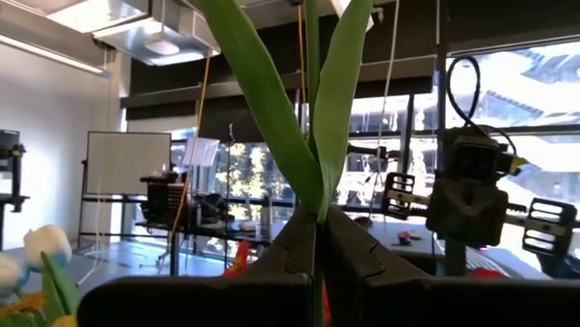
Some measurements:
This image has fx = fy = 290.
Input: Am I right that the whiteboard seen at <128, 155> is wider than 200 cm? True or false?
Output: false
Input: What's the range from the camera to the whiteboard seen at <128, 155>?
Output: 384 cm
